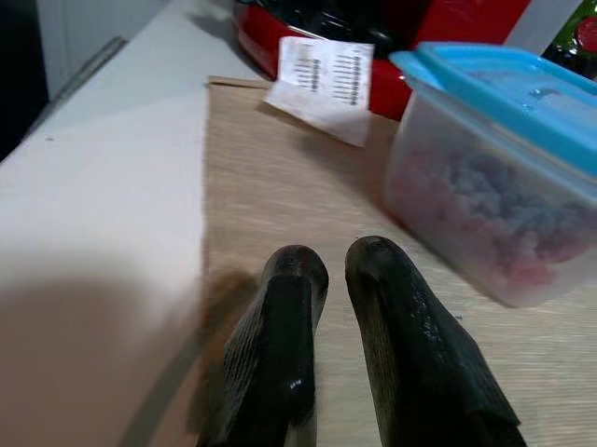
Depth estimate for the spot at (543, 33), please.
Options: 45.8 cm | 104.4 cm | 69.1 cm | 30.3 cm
30.3 cm
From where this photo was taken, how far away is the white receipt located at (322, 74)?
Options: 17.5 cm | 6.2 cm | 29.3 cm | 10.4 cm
29.3 cm
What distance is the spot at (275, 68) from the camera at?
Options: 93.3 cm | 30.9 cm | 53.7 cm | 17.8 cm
30.9 cm
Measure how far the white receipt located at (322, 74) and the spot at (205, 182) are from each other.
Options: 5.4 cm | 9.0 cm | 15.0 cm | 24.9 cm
15.0 cm
